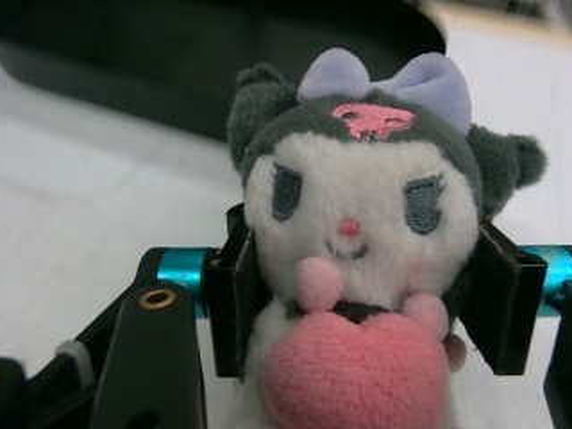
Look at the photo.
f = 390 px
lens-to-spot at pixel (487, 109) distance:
8.7 inches
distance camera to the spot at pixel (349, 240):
2.5 inches
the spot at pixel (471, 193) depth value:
2.7 inches
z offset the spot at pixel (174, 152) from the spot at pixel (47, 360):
2.4 inches
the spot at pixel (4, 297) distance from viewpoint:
6.2 inches
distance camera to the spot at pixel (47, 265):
6.5 inches
